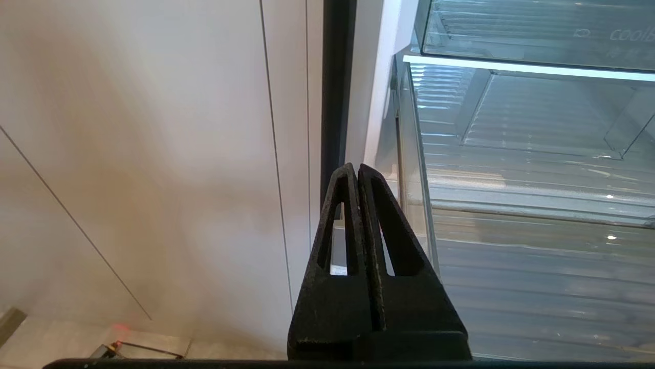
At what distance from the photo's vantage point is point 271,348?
3.504ft

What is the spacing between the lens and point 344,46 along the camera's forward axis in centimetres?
37.0

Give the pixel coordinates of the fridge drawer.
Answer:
(537, 215)

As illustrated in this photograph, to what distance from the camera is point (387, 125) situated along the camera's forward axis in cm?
44.2

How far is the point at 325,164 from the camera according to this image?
0.513 meters

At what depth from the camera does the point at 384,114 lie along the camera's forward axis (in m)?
0.433

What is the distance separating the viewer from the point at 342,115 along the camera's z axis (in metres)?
0.444
